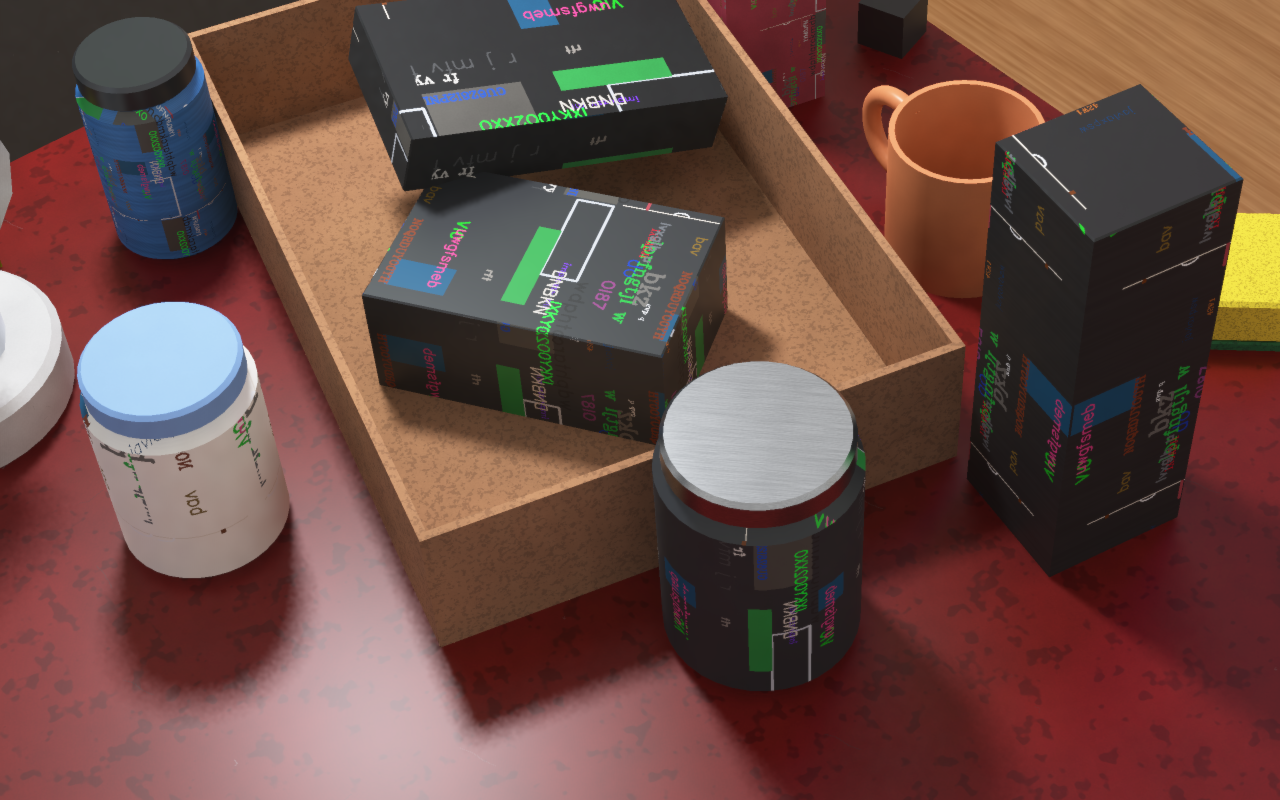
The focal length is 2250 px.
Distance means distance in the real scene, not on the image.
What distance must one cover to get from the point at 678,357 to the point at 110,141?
0.31 metres

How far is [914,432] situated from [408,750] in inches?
10.73

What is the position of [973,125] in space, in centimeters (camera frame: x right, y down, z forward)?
(17.0, -14.0, 114.4)

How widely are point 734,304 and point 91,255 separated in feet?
1.12

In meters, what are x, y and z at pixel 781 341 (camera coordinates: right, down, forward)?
(0.070, -0.029, 1.114)

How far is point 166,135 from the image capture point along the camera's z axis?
3.661 ft

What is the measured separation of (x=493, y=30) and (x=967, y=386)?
0.30 m

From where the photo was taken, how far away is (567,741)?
37.98 inches

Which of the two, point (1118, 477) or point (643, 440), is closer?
point (1118, 477)

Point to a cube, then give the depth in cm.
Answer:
[891,24], 124.9 cm

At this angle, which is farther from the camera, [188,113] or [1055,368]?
[188,113]

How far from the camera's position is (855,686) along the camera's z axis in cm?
97.6

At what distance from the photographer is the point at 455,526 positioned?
3.121 feet

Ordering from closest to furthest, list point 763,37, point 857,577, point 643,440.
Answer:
point 857,577 → point 643,440 → point 763,37

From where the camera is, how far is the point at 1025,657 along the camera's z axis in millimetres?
982

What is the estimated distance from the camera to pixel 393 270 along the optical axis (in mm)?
1071

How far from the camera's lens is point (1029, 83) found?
2257mm

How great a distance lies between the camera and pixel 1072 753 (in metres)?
0.95
